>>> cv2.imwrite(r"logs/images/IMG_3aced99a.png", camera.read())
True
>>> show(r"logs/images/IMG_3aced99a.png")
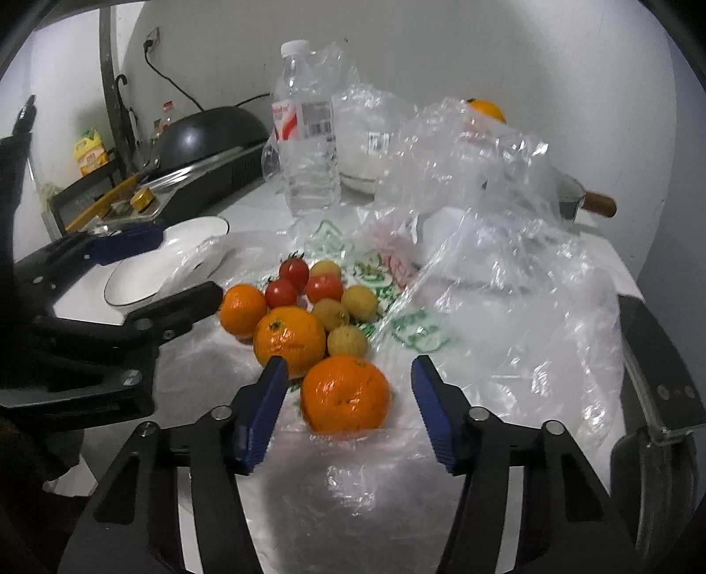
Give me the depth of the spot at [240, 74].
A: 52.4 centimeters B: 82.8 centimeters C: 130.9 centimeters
A
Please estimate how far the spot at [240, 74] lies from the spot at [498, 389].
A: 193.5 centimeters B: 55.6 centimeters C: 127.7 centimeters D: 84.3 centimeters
D
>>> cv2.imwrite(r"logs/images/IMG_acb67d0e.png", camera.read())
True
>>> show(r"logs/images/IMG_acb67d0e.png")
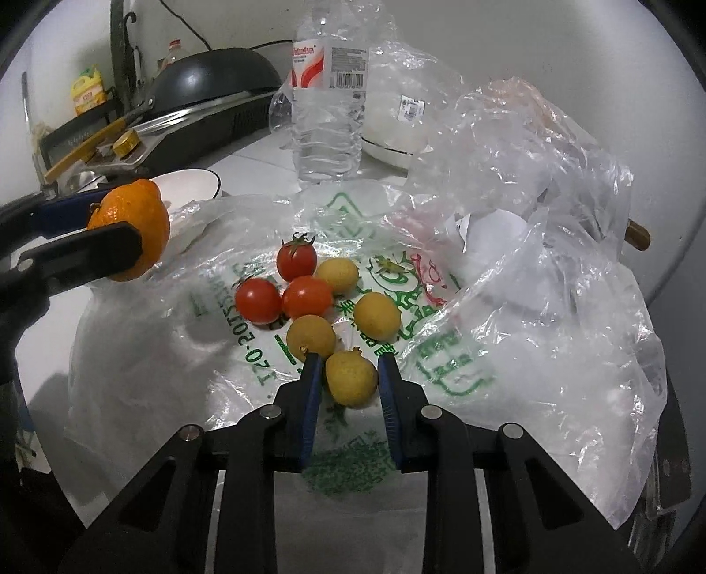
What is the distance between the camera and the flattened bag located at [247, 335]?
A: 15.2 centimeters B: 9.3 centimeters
A
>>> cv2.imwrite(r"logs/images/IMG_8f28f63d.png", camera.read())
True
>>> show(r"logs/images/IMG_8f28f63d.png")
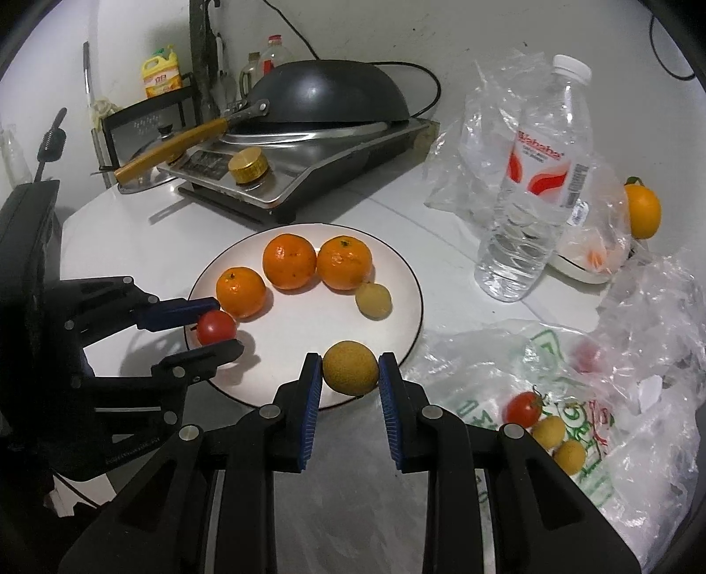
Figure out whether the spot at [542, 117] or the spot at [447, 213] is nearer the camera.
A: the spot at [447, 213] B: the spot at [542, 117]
B
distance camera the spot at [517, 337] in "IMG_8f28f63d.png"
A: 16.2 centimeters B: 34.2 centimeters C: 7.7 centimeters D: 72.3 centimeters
A
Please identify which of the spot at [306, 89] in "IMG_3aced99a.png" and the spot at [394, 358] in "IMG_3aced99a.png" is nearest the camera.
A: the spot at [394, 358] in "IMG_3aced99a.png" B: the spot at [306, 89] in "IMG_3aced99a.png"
A
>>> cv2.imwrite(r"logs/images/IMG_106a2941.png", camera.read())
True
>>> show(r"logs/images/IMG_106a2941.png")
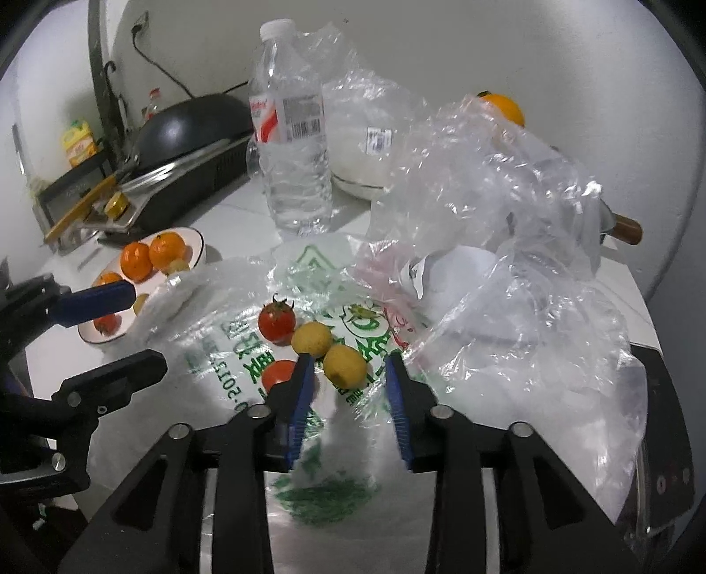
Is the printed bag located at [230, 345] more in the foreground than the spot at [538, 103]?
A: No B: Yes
B
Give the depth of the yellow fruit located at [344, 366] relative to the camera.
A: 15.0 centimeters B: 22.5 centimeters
A
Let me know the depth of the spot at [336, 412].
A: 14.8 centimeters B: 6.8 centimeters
A
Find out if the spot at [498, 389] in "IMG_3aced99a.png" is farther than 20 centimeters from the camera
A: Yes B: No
B
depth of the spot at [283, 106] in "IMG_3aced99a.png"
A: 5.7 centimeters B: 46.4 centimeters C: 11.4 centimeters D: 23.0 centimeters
D
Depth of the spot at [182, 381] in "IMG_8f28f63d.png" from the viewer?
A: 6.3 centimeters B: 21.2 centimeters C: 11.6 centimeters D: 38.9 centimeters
C
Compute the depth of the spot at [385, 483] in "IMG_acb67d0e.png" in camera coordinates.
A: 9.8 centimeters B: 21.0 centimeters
A
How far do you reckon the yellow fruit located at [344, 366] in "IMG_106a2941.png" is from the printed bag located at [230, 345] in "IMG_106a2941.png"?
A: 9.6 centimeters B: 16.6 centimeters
A
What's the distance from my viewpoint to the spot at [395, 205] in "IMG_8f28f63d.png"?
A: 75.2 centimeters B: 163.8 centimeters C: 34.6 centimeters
C
